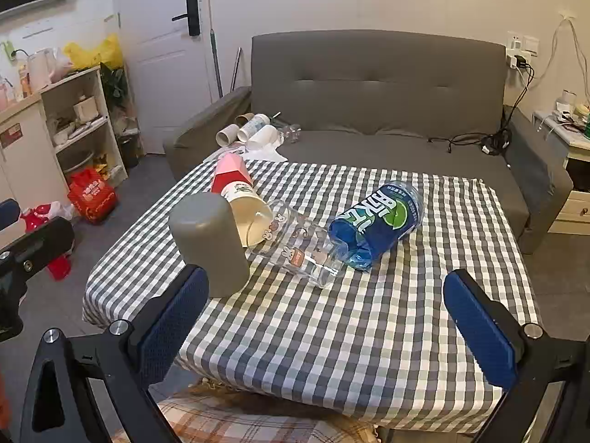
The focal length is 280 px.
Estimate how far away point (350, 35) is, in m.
1.062
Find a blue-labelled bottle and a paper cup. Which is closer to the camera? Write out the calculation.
Blue-labelled bottle: pixel (369, 227), depth ≈ 28.3 cm
Paper cup: pixel (226, 135), depth ≈ 110.9 cm
Comparison: 28.3 < 110.9
Closer: blue-labelled bottle
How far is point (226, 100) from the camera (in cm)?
117.8
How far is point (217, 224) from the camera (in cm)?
24.5
